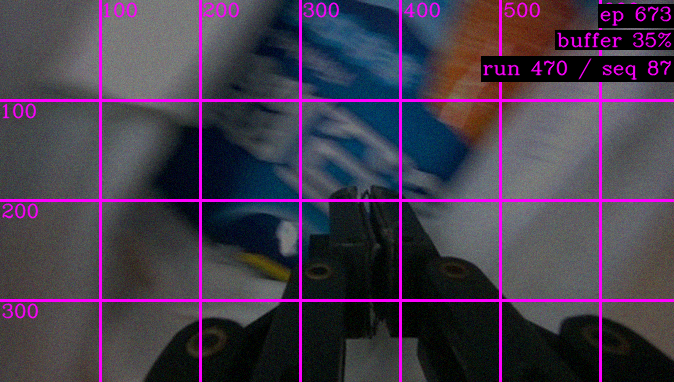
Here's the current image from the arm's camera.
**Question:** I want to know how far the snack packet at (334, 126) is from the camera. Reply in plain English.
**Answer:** The snack packet at (334, 126) sits about 14.1 centimeters away.

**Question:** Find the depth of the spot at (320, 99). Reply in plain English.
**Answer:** About 14.2 centimeters from the camera.

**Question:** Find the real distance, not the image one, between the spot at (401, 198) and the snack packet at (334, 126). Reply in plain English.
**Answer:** They're about 5.4 centimeters apart.

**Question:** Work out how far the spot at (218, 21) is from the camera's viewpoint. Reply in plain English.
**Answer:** The depth is 13.8 centimeters.

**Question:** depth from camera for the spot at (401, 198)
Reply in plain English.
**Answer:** The spot at (401, 198) sits about 9.8 centimeters away.

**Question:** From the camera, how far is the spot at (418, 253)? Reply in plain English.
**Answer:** The camera is 7.4 centimeters from the spot at (418, 253).

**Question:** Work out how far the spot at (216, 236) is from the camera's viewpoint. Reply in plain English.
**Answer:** It's roughly 14.5 centimeters from the lens.

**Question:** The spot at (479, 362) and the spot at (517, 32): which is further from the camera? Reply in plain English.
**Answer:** My answer is the spot at (517, 32).

